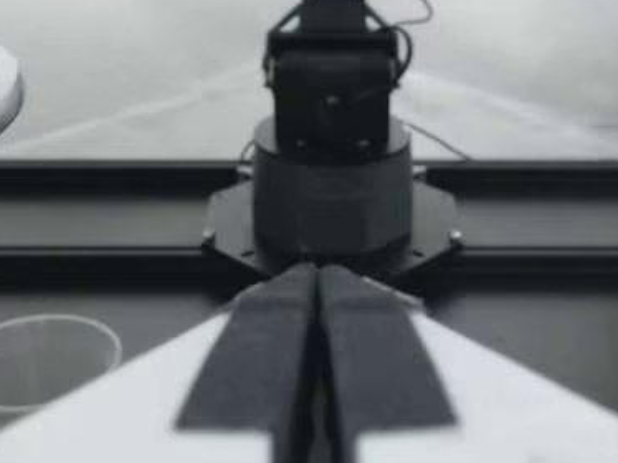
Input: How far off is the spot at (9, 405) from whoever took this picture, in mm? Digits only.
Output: 578
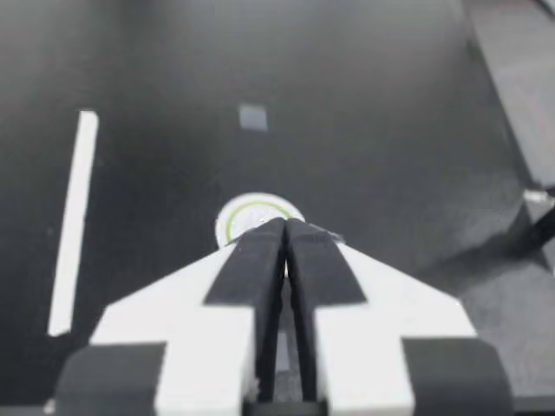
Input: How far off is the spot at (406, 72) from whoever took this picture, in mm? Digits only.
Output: 434
